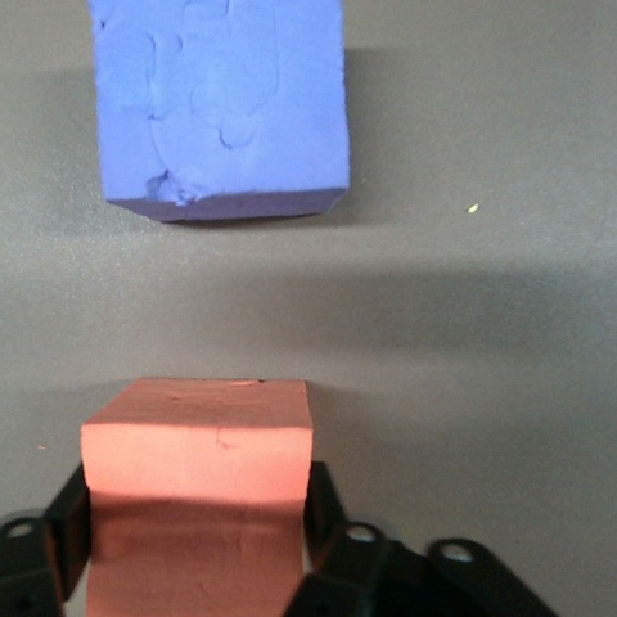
<question>Which ways, and how much each, should the gripper shift so its fingertips land on the block located at (x=221, y=93)? [centimetres]</question>
<answer>0.7 centimetres to the right; 11.9 centimetres up; 3.4 centimetres back</answer>
